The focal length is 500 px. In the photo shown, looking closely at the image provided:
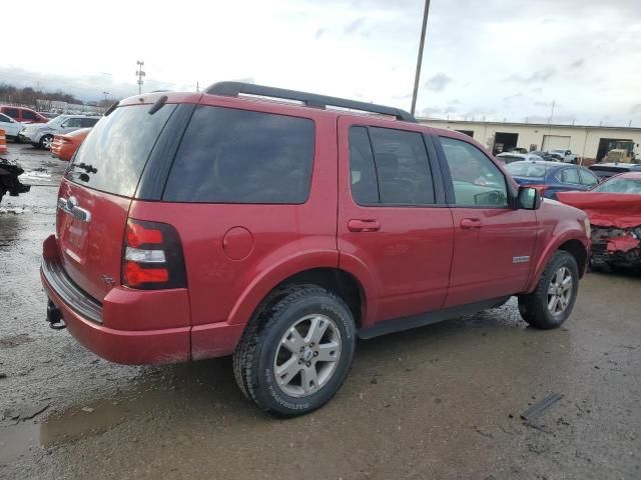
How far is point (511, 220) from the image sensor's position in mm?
4219

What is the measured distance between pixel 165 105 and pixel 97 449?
6.13 feet

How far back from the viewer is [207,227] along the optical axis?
2559 millimetres

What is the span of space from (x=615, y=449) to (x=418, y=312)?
1.46m

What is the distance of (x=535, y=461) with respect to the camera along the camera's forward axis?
2.78 m

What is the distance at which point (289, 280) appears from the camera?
3029 millimetres

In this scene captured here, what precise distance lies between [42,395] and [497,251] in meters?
3.44

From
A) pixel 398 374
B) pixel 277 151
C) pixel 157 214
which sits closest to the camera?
pixel 157 214

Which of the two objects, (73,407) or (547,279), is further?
(547,279)

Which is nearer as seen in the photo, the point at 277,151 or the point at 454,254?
the point at 277,151

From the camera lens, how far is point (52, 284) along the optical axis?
123 inches

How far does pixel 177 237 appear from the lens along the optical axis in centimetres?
248

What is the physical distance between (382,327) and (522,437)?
3.66 feet

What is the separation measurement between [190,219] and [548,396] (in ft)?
9.04

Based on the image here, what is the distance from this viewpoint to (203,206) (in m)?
2.57

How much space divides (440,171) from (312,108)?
116cm

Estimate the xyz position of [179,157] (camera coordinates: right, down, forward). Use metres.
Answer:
(-0.72, -0.42, 2.57)

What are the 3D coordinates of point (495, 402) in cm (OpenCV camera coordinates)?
(118, 110, 342)

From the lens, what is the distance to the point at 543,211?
15.0 feet

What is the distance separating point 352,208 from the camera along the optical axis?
3.15m

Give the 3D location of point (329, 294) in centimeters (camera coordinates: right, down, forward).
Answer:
(5, 34, 312)

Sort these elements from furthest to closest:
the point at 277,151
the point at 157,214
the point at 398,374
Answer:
the point at 398,374
the point at 277,151
the point at 157,214
